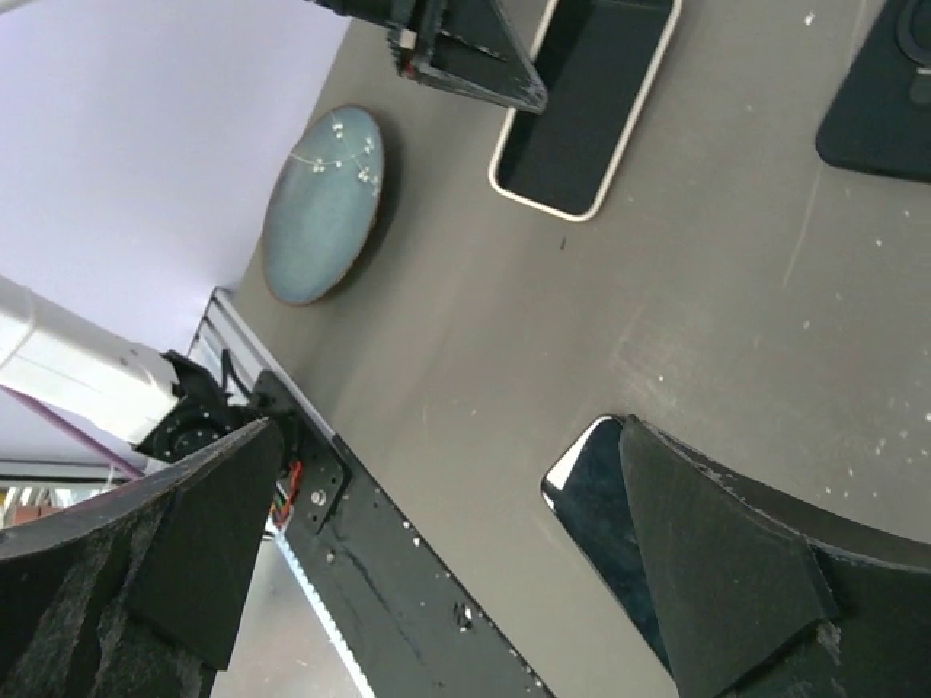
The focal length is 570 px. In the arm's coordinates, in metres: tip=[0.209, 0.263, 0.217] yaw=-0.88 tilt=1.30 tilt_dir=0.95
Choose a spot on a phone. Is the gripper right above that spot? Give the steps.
Phone: at (600, 50)
Spot straight below the gripper: (717, 487)
Offset right in the picture ≈ -0.029 m
Offset up in the picture ≈ 0.290 m
Picture right, in the arm's axes = (cos(yaw), sin(yaw)) = (cos(-0.88), sin(-0.88)) = (0.637, -0.771)
Picture up, in the arm's axes = (-sin(yaw), cos(yaw)) = (0.771, 0.637)
Move = offset right · picture right + offset up · picture up = -0.029 · (0.637, -0.771) + 0.290 · (0.771, 0.637) = (0.205, 0.207) m
Goal = tip + move = (0.209, 0.263) + (0.205, 0.207) = (0.414, 0.470) m
Distance to move = √(0.205² + 0.207²) = 0.291 m
Lined up (within 0.02 m)? 0.291 ≥ 0.02, so no
